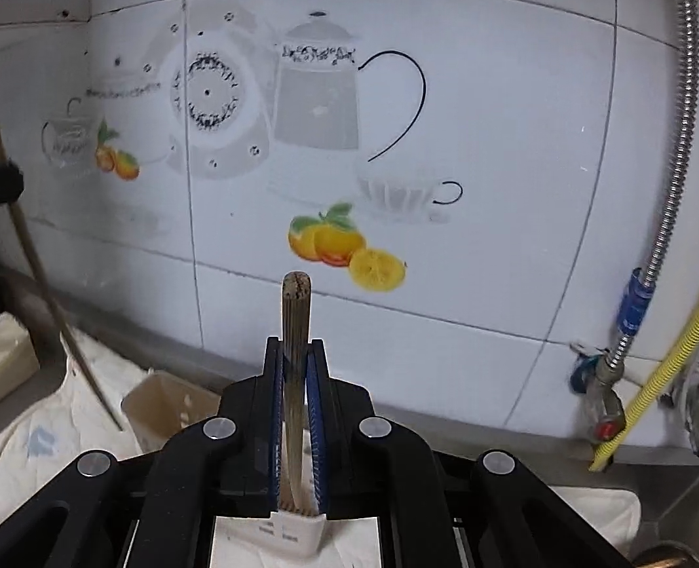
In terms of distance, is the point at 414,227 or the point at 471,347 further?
the point at 471,347

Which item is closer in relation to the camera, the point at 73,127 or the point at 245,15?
the point at 245,15

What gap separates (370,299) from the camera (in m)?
0.339

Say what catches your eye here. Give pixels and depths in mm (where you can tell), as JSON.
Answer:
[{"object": "darker chopstick", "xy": [293, 316]}, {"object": "beige open box", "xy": [166, 409], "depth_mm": 353}]

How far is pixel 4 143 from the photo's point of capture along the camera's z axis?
0.376 meters

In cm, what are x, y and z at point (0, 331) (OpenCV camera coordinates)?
(-51.3, 8.7, 43.4)

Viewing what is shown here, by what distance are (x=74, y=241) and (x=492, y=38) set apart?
49.5 cm

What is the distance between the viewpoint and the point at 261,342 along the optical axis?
0.398m

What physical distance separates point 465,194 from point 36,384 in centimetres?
61.2

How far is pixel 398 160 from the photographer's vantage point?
0.278 meters

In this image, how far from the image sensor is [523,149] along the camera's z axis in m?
0.250

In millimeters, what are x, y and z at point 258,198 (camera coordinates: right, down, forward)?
(-75, -71, 322)

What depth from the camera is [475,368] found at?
0.344 metres

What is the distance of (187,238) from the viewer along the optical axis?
1.184 ft

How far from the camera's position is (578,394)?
32.9 cm

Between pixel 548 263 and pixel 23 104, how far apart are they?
0.588 m

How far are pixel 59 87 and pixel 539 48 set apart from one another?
457 mm

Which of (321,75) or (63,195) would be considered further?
(63,195)
